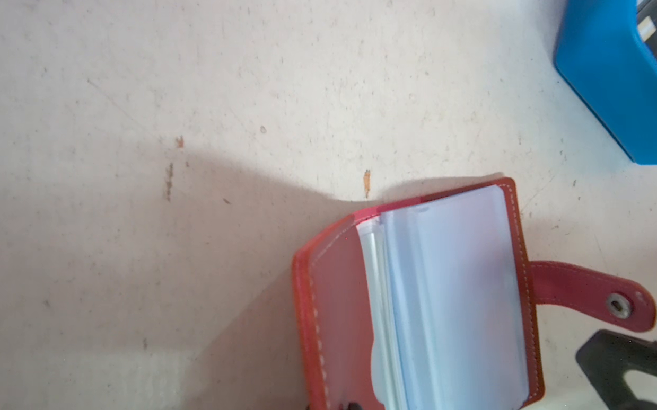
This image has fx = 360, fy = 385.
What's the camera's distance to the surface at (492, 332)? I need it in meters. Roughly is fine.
0.15 meters
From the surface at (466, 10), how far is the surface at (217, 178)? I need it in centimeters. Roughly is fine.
13 centimeters
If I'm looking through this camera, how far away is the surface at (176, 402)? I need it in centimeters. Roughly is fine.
10 centimeters
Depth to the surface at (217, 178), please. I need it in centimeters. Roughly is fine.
11 centimeters
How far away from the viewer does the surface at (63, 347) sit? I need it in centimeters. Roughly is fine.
9 centimeters
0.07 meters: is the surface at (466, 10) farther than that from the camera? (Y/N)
Y
